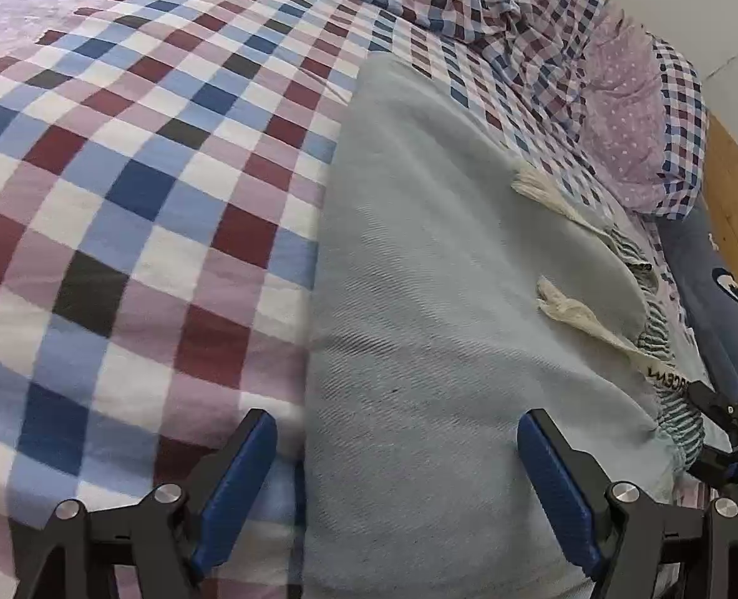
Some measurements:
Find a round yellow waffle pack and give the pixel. I can't see the round yellow waffle pack here.
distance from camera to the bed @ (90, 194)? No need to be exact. Measured from the camera, the bed @ (90, 194) is 5 inches away.
